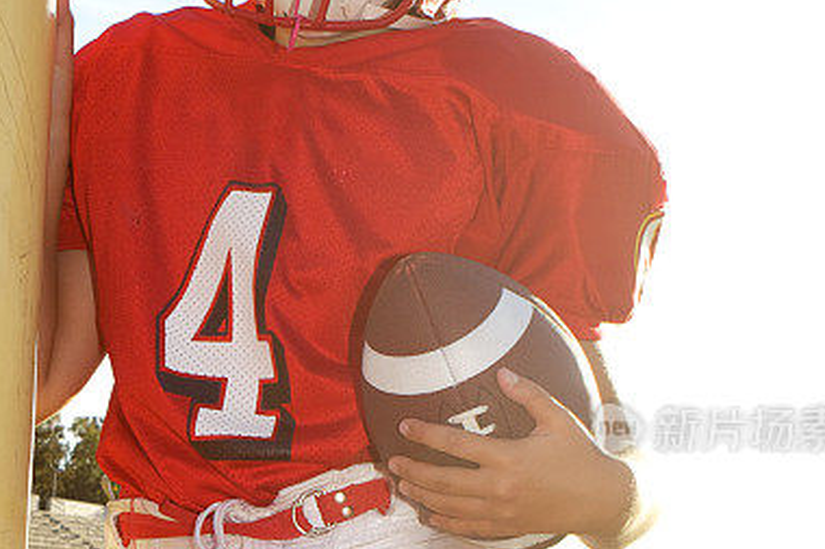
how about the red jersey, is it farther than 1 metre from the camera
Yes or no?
Yes

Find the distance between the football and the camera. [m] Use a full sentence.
The football appears at a camera distance of 1.88 metres.

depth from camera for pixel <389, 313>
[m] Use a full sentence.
The distance between the lens and pixel <389, 313> is 1.89 metres.

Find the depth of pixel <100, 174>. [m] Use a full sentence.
The camera is separated from pixel <100, 174> by 2.06 metres.

